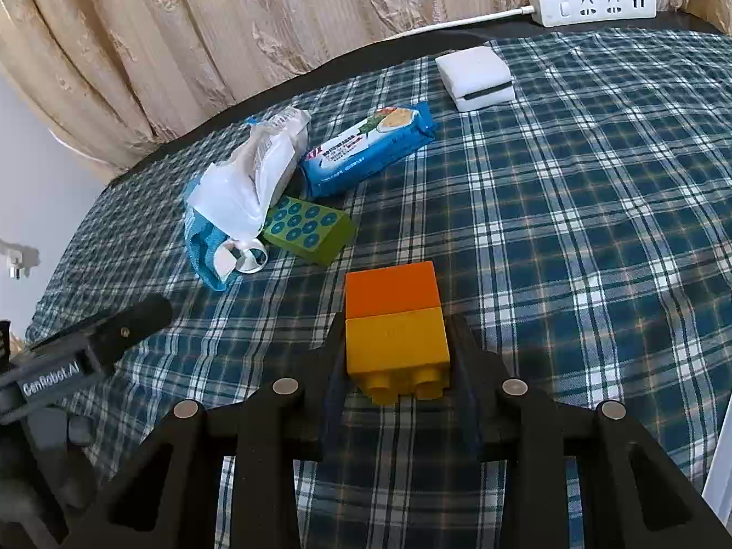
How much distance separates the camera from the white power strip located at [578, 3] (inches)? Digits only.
11
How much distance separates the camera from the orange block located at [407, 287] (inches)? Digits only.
4
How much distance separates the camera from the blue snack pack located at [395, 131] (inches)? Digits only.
8
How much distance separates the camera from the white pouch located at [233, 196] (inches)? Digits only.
7
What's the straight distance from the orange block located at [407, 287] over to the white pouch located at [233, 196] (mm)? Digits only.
129
